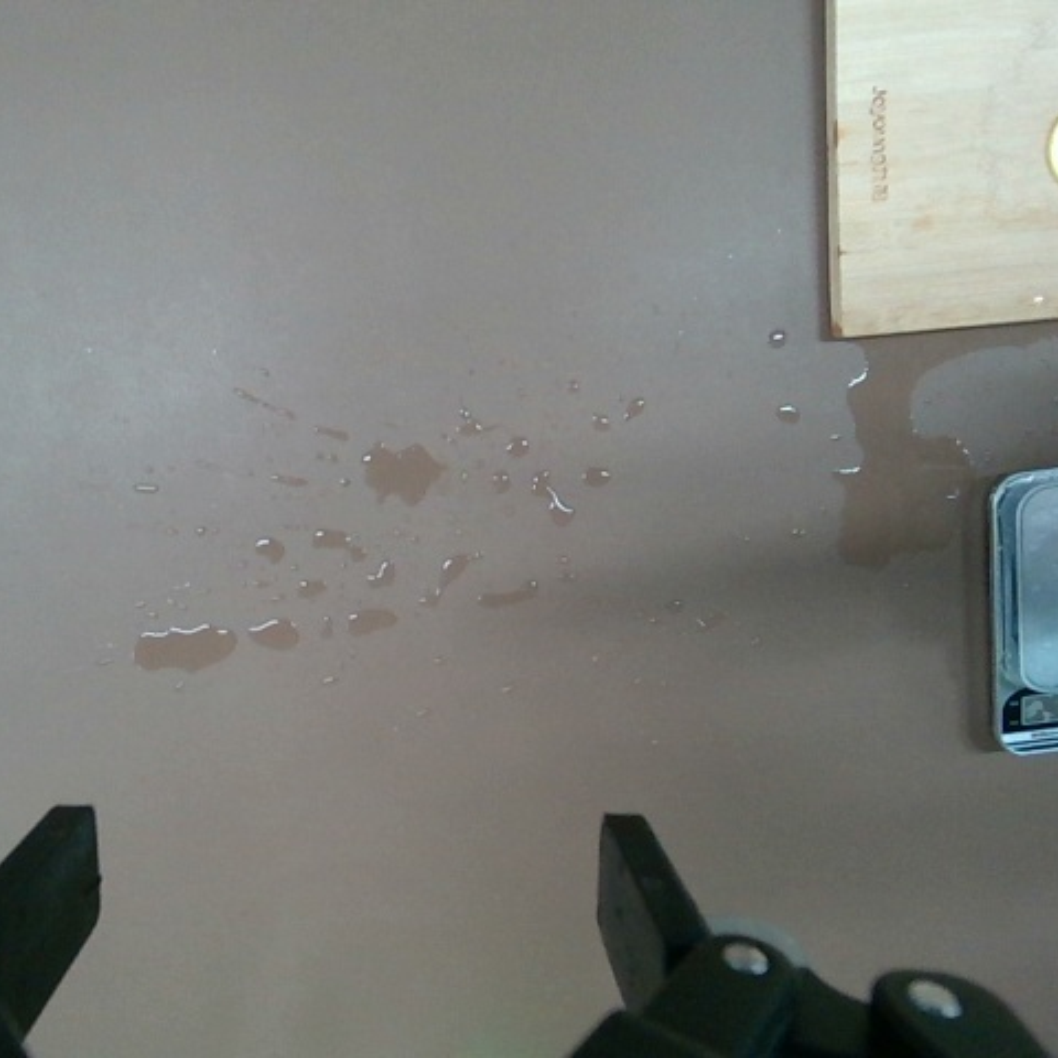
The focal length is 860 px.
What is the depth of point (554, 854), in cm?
63.4
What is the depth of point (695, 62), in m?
0.548
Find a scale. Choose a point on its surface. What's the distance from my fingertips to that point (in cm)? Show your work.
Where the fingertips would meet: at (350, 861), depth ≈ 16.4 cm
Scale: at (1045, 512), depth ≈ 55.9 cm
Ahead = object depth - fingertip depth = 55.9 - 16.4 = 39.5 cm
Right of the fingertips ≈ 43.4 cm
Down from the fingertips ≈ -7.9 cm
Total distance = sqrt(ahead^2 + right^2 + down^2) = sqrt(39.5^2 + 43.4^2 + (-7.9)^2) = 59.2 cm
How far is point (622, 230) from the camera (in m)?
0.564
